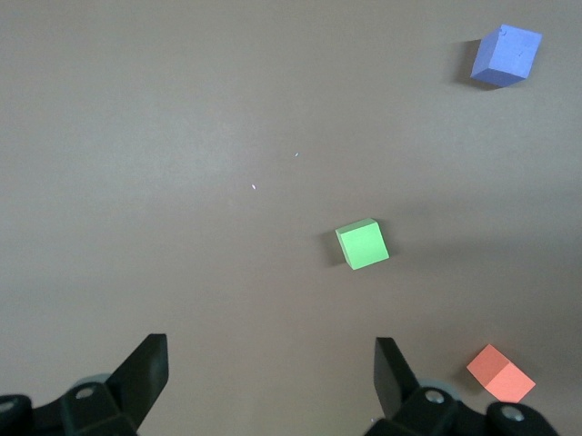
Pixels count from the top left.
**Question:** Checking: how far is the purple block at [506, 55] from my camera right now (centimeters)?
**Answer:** About 50.0 centimeters.

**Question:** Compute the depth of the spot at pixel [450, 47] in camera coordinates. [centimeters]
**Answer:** About 55.6 centimeters.

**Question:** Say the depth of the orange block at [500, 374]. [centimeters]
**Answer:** About 56.8 centimeters.

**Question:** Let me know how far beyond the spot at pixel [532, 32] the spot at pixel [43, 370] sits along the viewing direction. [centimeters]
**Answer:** About 10.1 centimeters.

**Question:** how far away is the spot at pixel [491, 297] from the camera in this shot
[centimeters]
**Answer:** About 61.3 centimeters.

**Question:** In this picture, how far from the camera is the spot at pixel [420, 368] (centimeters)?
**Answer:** About 63.5 centimeters.

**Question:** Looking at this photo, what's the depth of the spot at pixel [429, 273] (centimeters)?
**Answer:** About 61.0 centimeters.

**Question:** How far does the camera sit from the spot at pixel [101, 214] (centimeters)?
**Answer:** About 60.5 centimeters.

